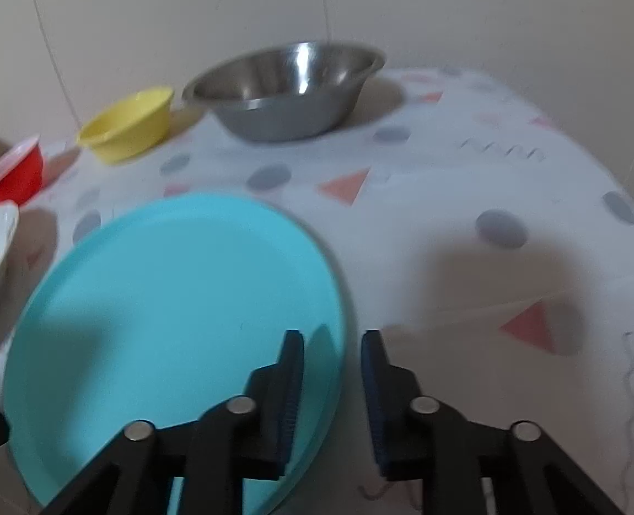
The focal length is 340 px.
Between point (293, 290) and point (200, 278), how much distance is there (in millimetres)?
52

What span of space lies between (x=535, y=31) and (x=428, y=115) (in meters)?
0.332

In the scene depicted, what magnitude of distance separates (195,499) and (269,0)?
45.8 cm

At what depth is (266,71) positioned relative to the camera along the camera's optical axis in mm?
314

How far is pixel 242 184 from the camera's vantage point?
228 millimetres

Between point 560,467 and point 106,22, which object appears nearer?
point 560,467

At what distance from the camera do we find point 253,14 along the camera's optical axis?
1.112ft

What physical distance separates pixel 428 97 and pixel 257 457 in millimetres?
326

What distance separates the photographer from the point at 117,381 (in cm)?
13.6

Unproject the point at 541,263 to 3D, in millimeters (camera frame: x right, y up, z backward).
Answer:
(119, -4, -151)

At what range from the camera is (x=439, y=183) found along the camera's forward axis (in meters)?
0.201

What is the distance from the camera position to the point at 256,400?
84 millimetres

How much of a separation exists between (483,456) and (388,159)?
0.199m

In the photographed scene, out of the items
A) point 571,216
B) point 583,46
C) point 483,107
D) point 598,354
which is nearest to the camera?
point 598,354

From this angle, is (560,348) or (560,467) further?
(560,348)

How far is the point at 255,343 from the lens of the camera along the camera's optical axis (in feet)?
0.462

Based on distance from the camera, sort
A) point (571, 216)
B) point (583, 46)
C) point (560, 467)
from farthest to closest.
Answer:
1. point (583, 46)
2. point (571, 216)
3. point (560, 467)

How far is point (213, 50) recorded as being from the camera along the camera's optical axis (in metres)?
0.368

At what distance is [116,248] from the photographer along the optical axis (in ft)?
0.653

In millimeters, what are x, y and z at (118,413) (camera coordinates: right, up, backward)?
(-91, -71, -124)

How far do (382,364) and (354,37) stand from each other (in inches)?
16.60

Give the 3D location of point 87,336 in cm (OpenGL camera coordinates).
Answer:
(-12.9, -4.5, -15.5)
